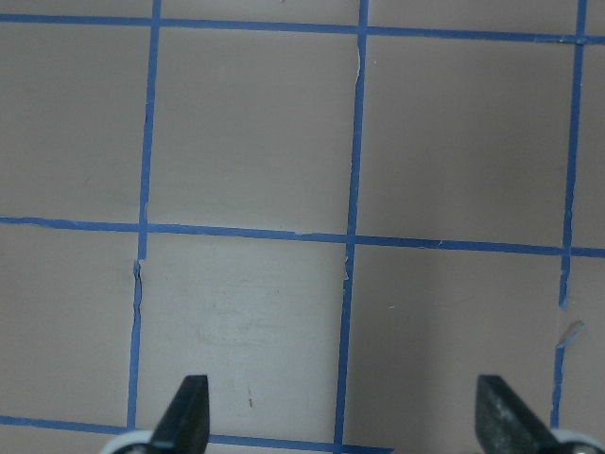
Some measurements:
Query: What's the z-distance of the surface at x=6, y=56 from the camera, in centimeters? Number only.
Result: 51.6
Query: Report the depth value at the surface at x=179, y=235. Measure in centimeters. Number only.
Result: 50.8
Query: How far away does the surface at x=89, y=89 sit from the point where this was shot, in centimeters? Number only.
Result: 51.3
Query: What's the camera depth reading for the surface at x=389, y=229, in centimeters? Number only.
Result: 50.0
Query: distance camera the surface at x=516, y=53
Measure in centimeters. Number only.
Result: 49.4
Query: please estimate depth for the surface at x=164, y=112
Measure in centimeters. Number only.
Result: 51.0
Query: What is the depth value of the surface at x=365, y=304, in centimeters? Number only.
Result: 50.0
